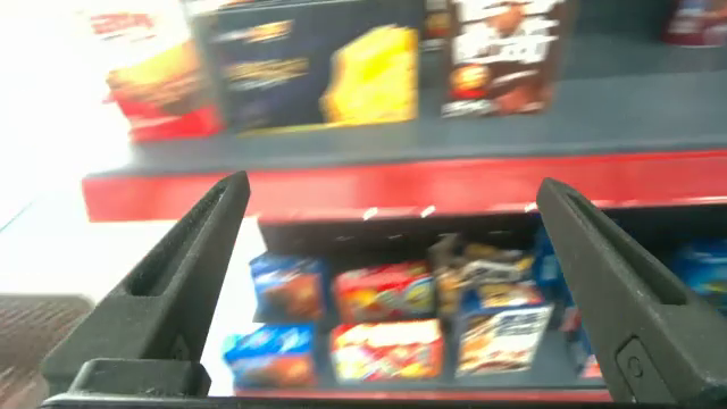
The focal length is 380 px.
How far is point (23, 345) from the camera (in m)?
0.30
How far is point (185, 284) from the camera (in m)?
0.08
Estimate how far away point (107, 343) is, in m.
0.07
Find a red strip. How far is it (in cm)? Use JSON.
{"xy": [462, 186], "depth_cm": 30.1}
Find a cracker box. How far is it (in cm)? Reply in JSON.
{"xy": [384, 351], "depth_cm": 54.7}
